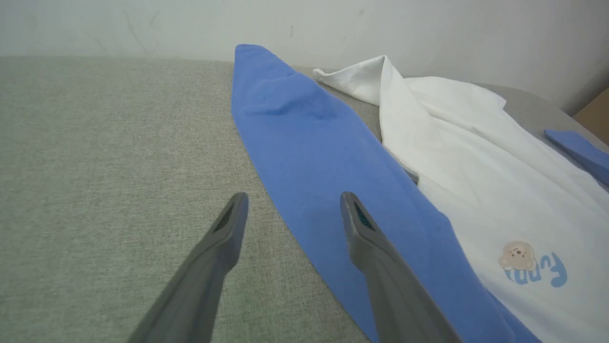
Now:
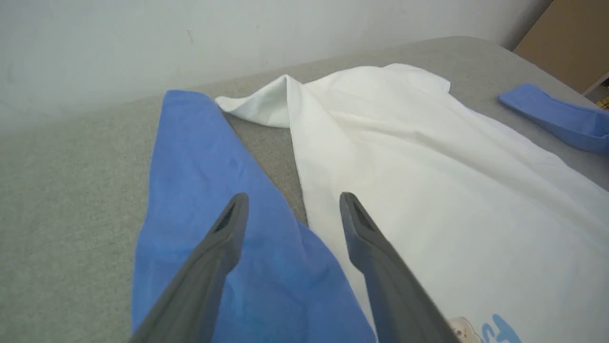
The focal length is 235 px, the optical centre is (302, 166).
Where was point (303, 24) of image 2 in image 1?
[380, 45]
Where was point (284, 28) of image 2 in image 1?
[364, 44]
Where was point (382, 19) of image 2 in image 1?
[447, 57]
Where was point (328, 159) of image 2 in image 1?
[398, 121]
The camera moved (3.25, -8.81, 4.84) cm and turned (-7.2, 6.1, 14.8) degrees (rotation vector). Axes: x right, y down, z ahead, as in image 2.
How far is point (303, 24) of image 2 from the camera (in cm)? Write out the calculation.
Same point in image 1: (380, 45)
Lens distortion: small
Without the rotation = (380, 45) rotated by (7.2, -6.1, -14.8) degrees = (320, -6)
Parallax in y = -6 - 24 = -30 px
Pixels from centre = -6 - 166 = -172 px
Depth = (focal length · move down - pixels from centre · move ahead) / parallax = (235 · (-8.81) - (-172) · 4.84) / (-30) = (-2070.35 - (-832.48)) / (-30) = -1237.87 / (-30) = 41.3 cm
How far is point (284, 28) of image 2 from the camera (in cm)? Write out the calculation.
Same point in image 1: (364, 44)
Lens distortion: small
Without the rotation = (364, 44) rotated by (7.2, -6.1, -14.8) degrees = (303, -3)
Parallax in y = -3 - 28 = -31 px
Pixels from centre = -3 - 166 = -169 px
Depth = (focal length · move down - pixels from centre · move ahead) / parallax = (235 · (-8.81) - (-169) · 4.84) / (-31) = (-2070.35 - (-817.96)) / (-31) = -1252.39 / (-31) = 40.4 cm
